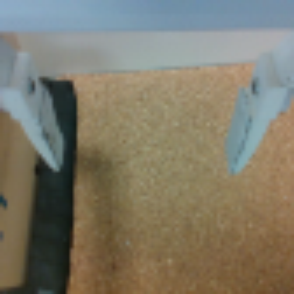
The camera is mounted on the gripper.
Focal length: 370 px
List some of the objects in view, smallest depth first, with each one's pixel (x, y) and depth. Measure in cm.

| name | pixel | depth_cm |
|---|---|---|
| black tray | [54, 204] | 27.7 |
| cardboard box | [15, 148] | 40.6 |

